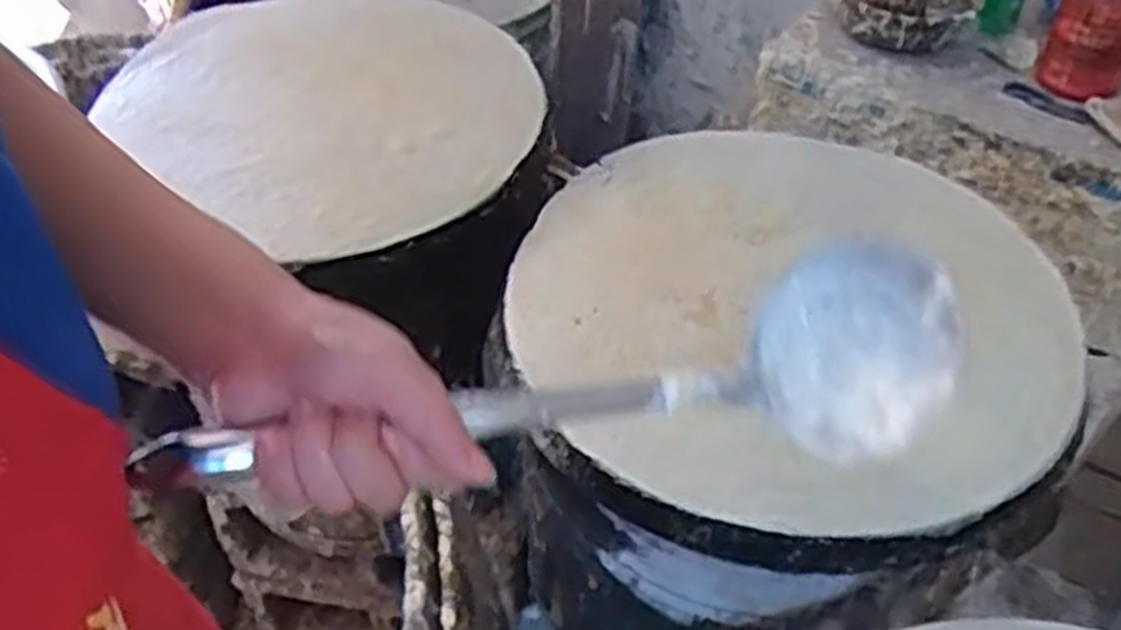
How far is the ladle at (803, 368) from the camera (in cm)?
43.4
